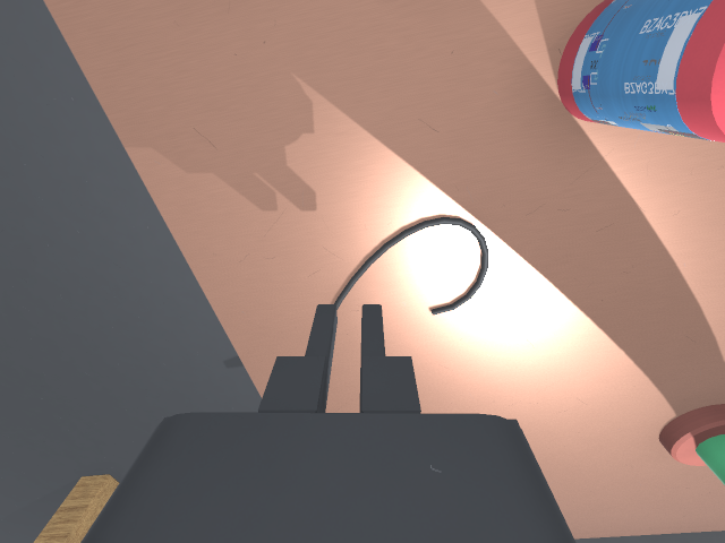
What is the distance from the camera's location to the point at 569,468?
406 millimetres

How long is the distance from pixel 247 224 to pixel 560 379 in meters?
0.337

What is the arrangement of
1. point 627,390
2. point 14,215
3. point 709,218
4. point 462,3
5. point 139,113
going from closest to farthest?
point 462,3 < point 139,113 < point 709,218 < point 627,390 < point 14,215

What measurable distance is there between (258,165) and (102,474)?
2.509 m

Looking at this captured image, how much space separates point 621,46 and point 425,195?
0.387 feet

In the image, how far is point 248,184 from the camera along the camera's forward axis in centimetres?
21.8

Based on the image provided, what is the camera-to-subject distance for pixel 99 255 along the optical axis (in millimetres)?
1049

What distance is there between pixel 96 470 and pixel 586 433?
249.0 centimetres

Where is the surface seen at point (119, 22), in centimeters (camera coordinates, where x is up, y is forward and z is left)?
(14.0, 17.2, 13.6)

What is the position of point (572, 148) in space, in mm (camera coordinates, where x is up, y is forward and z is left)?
(81, 203, -139)

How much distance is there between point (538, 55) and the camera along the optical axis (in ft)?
0.582

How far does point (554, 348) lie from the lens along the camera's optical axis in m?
0.296

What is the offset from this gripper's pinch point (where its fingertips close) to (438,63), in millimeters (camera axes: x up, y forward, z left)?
(147, 1, -52)

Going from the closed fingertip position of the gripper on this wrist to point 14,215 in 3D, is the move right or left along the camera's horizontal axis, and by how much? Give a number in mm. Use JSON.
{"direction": "left", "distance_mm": 1101}

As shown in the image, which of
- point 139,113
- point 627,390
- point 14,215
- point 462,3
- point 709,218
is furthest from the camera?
point 14,215

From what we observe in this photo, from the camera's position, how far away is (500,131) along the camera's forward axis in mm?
198

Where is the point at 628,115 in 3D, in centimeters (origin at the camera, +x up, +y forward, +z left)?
(7.4, 14.6, -12.6)

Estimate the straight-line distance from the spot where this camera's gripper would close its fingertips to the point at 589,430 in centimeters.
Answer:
36.8

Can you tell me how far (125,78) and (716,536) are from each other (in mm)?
943

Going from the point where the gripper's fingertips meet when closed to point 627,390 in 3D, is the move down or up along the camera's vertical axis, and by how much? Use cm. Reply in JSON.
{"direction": "down", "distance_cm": 10.1}

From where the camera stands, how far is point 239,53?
179 mm

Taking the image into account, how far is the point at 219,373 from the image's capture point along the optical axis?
1.348 m

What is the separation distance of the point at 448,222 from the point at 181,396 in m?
1.629

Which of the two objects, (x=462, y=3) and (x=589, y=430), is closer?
(x=462, y=3)

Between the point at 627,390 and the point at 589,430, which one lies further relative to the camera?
the point at 589,430

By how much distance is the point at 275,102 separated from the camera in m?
0.191

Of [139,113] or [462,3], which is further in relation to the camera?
[139,113]
